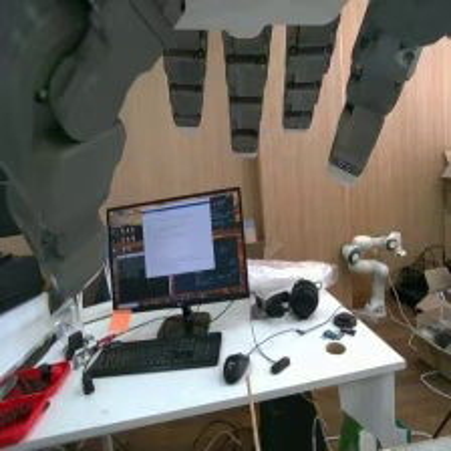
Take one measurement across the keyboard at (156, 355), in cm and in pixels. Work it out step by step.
Physical span ~ 42.1 cm
Edges: (96, 361), (218, 349)
Apparent span = sqrt((218 - 96)**2 + (361 - 349)**2) = 123 px
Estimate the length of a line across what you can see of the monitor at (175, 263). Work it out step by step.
Physical span ~ 52.4 cm
Edges: (112, 269), (244, 257)
Apparent span = sqrt((244 - 112)**2 + (269 - 257)**2) = 133 px
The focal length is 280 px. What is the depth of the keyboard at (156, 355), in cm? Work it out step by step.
Distance = focal length * physical span / apparent span = 280 * 42.1 / 123 = 95.8 cm
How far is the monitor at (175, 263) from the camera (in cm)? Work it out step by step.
Distance = focal length * physical span / apparent span = 280 * 52.4 / 133 = 110.3 cm
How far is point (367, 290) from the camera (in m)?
2.782
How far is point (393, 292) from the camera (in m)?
2.801
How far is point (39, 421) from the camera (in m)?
0.735
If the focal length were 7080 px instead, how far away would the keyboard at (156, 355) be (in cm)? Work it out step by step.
Distance = focal length * physical span / apparent span = 7080 * 42.1 / 123 = 2423.3 cm
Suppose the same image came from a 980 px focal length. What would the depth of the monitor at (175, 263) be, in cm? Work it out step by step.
Distance = focal length * physical span / apparent span = 980 * 52.4 / 133 = 386.1 cm
